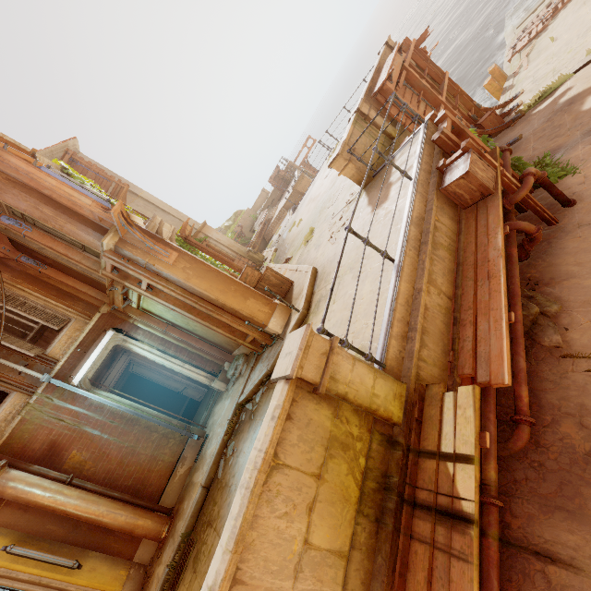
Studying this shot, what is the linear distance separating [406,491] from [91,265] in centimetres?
797

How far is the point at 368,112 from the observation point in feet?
29.3

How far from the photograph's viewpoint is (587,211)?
5551 mm

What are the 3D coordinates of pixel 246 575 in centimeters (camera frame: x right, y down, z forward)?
(-39, 220, 232)

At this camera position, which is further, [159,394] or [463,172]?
[159,394]

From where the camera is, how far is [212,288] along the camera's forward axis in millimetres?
7230

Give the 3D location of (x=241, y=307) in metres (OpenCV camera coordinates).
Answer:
(-1.35, 0.31, 7.41)

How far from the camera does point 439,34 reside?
42.9 metres

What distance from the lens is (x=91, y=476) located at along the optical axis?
24.8 feet

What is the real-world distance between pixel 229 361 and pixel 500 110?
14855mm

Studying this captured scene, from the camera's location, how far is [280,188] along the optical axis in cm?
3219

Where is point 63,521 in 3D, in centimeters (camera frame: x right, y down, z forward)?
(-553, 538, 704)

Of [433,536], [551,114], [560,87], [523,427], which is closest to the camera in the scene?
[433,536]

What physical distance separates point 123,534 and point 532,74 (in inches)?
836

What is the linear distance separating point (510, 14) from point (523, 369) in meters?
32.5

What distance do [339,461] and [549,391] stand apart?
10.4ft

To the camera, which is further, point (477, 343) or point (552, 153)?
point (552, 153)

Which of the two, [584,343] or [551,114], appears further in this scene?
[551,114]

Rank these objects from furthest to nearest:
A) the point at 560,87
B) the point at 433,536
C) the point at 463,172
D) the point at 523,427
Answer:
the point at 560,87 → the point at 463,172 → the point at 523,427 → the point at 433,536

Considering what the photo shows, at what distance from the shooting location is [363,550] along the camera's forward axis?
2781mm

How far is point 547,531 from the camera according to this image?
10.3 ft

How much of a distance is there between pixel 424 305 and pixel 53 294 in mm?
9899

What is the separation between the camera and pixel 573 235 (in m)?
5.42
